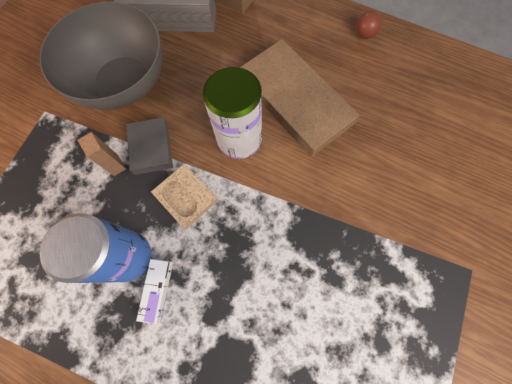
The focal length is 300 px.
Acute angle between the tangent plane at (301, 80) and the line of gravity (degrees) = 90
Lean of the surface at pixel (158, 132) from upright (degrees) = 90
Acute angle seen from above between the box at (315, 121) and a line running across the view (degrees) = 52
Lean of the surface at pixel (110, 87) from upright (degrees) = 90
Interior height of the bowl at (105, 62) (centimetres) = 6.6
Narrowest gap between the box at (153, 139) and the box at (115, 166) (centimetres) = 1.2
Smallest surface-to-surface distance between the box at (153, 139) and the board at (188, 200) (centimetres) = 1.2
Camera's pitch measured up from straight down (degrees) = 17
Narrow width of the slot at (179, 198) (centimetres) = 3.0
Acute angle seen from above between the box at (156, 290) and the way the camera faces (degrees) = 11
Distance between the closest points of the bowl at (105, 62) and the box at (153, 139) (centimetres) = 2.3
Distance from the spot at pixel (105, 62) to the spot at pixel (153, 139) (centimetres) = 17.9
